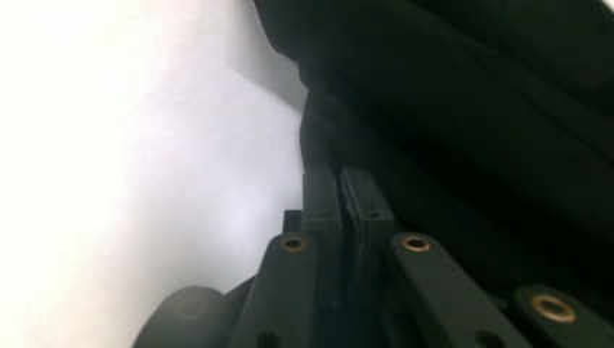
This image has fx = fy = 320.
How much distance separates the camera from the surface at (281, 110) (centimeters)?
13.8 centimeters.

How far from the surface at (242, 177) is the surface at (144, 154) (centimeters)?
4.4 centimeters.

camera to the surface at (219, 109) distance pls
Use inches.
5.7 inches.

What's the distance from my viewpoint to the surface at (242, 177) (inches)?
5.3 inches.

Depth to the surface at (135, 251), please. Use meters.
0.122 meters.

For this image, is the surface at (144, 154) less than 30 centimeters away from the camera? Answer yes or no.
Yes.

